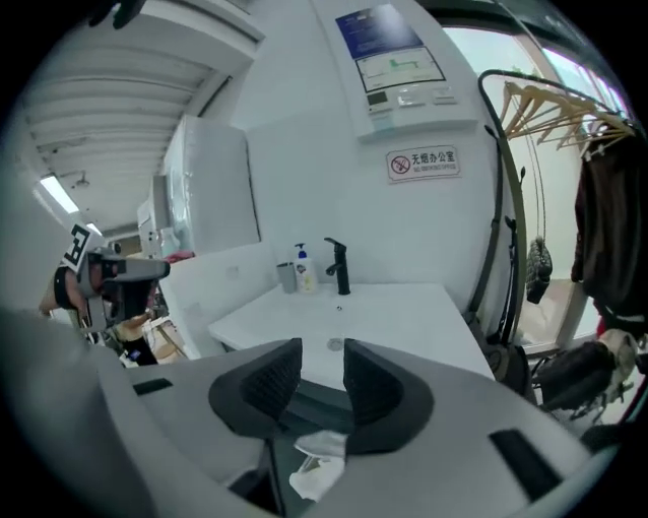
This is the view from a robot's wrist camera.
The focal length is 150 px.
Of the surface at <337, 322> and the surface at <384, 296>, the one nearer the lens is the surface at <337, 322>.
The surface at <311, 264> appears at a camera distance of 574mm.
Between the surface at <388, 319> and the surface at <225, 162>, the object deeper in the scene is the surface at <225, 162>.
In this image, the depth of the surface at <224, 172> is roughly 626mm.
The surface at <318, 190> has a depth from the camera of 615mm.
